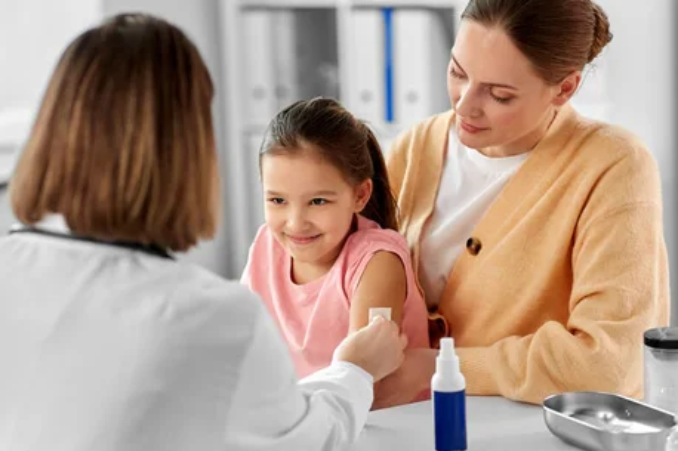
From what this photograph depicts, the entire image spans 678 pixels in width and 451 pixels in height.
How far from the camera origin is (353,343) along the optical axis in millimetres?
1795

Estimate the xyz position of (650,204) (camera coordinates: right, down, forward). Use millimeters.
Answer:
(462, -31, 1978)

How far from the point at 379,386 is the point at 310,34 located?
101 inches

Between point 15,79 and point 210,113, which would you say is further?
point 15,79

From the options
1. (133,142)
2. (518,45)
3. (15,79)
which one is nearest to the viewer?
(133,142)

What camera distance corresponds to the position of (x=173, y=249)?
143cm

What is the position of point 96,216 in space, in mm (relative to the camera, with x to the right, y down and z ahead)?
(-251, -9, 1383)

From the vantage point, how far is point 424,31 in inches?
155

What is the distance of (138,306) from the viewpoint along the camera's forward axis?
4.39ft

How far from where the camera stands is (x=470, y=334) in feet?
6.84

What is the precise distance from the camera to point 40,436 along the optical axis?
135cm

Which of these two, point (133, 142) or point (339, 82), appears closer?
point (133, 142)

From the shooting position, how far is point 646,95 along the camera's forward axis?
3954 millimetres

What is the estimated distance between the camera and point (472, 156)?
216 cm

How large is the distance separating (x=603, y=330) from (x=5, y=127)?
2.47 m

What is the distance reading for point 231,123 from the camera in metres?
4.39

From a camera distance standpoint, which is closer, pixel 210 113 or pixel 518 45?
pixel 210 113

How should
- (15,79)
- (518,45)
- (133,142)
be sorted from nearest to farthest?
(133,142)
(518,45)
(15,79)

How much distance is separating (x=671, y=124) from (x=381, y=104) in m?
0.88

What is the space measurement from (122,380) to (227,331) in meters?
0.12

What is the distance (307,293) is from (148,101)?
2.47 ft

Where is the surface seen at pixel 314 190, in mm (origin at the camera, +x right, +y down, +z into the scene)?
(-37, -53, 2005)

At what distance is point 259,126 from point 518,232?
2.43m
